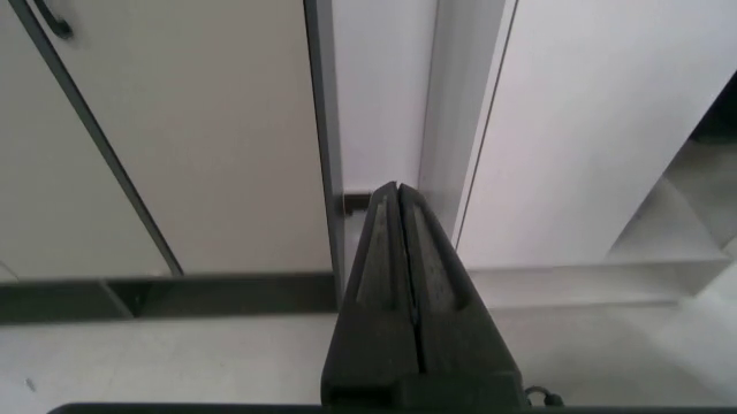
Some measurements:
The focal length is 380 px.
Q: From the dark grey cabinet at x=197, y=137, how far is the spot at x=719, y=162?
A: 687 millimeters.
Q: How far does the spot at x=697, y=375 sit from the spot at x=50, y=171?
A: 847 millimeters.
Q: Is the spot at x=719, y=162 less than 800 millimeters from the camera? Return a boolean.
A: True
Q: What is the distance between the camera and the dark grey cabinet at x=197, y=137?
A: 352 millimeters.
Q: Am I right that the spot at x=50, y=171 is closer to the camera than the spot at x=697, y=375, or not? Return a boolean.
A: True
